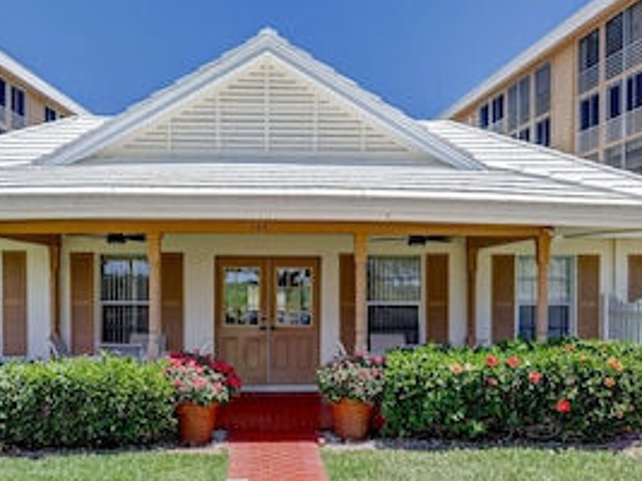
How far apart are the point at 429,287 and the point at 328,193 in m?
4.70

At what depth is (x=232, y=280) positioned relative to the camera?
12.9 meters

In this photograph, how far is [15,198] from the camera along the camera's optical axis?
933 centimetres

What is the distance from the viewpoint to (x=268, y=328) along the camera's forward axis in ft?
42.4

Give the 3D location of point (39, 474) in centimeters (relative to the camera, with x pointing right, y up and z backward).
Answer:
(-291, -242, -708)

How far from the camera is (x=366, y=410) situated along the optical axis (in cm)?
891

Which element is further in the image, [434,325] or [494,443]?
[434,325]

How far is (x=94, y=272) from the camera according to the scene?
13.0 meters

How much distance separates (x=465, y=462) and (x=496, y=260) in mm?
6569

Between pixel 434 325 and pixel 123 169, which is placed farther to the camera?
pixel 434 325

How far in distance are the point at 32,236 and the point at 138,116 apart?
273cm

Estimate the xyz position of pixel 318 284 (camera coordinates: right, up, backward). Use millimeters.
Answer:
(-65, -850, -13031)

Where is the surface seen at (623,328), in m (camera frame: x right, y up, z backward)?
(5.38, -1.61, -12.91)

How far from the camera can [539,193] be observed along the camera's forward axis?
1046cm

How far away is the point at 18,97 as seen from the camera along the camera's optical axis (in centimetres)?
4007

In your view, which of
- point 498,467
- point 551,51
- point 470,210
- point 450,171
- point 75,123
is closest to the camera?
point 498,467

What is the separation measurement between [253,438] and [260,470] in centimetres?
149

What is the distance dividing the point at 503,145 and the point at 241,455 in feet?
32.5

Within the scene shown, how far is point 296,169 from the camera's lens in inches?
458

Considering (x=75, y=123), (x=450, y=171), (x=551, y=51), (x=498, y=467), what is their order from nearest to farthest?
(x=498, y=467) < (x=450, y=171) < (x=75, y=123) < (x=551, y=51)

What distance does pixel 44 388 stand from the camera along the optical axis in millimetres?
8051

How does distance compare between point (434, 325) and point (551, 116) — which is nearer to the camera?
point (434, 325)

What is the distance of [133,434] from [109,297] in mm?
5155
